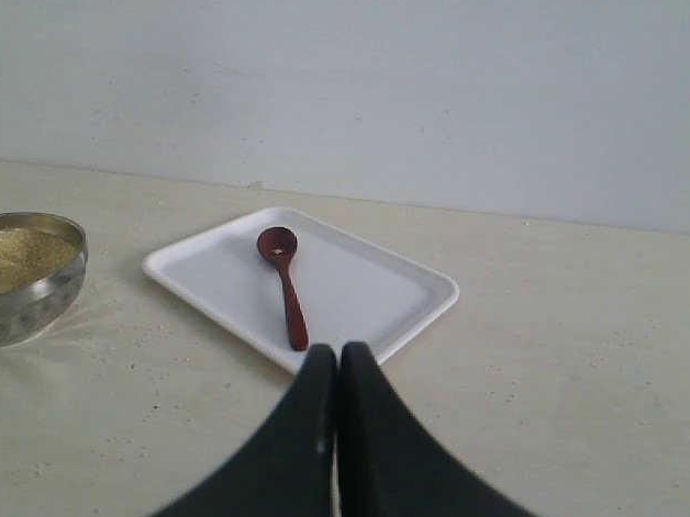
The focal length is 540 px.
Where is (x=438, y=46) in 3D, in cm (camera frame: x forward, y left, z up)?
(57.9, -10.1, 22.9)

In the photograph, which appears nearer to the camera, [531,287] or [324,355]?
[324,355]

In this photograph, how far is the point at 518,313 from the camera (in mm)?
496

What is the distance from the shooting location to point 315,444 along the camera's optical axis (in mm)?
79

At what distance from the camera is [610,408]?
1.308 ft

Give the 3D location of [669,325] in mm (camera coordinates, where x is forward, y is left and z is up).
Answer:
(490, -288, -59)

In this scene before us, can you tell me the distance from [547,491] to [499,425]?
0.053 m

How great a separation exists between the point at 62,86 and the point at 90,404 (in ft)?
1.550

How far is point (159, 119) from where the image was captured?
68.1 centimetres

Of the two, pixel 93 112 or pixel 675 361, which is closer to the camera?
pixel 675 361

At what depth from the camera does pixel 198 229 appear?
0.603m

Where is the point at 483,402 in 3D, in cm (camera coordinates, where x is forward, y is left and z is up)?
(39.8, -10.0, -10.4)

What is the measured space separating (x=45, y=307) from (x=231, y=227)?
22.0 centimetres

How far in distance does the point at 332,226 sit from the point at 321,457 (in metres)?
0.533

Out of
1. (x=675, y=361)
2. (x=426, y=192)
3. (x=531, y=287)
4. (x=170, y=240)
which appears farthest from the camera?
(x=426, y=192)

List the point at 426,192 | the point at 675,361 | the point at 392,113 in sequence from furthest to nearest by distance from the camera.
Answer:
the point at 426,192, the point at 392,113, the point at 675,361

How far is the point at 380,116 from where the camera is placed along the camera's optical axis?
2.075 feet

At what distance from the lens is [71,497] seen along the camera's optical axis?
0.318 meters

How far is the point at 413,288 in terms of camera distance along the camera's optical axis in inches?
20.49

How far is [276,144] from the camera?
673 mm

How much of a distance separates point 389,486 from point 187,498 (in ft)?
0.079

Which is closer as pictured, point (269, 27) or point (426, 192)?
point (269, 27)

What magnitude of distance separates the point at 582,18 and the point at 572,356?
339 mm
